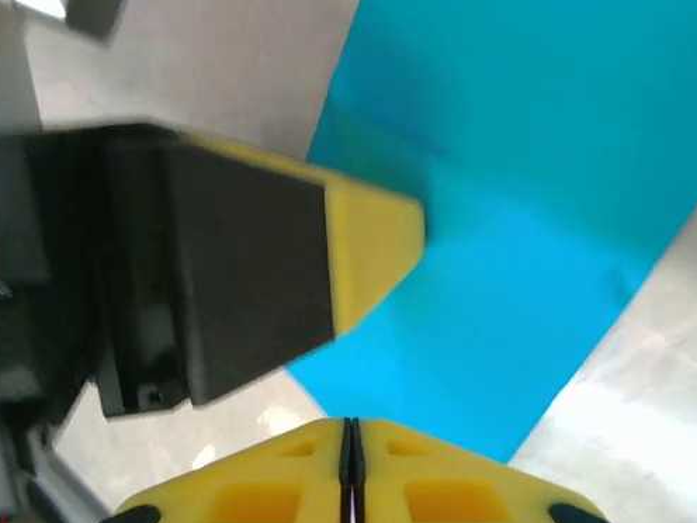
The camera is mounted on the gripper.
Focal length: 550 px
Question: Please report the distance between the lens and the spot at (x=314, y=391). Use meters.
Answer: 0.194 m

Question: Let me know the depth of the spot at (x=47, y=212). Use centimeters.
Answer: 9.1 cm

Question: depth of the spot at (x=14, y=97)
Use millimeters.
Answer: 115 mm

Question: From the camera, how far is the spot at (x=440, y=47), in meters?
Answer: 0.138 m

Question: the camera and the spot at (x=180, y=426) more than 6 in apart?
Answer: yes

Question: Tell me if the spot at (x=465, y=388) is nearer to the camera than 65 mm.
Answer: no

